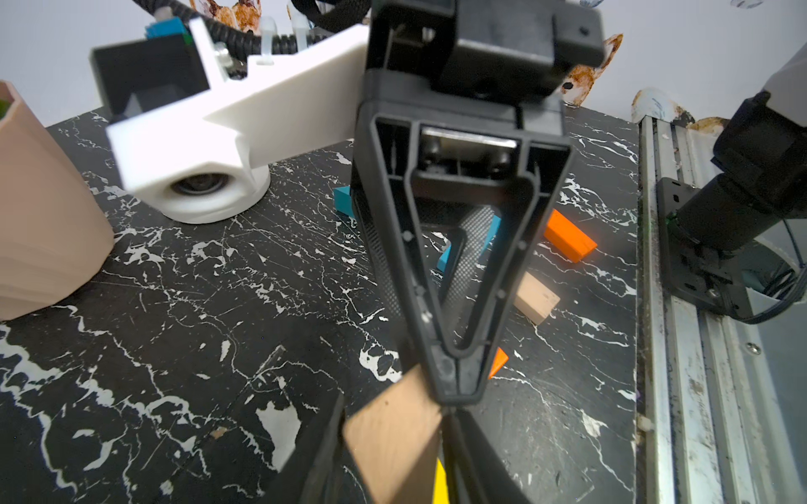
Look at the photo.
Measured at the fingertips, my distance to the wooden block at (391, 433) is 20 mm.
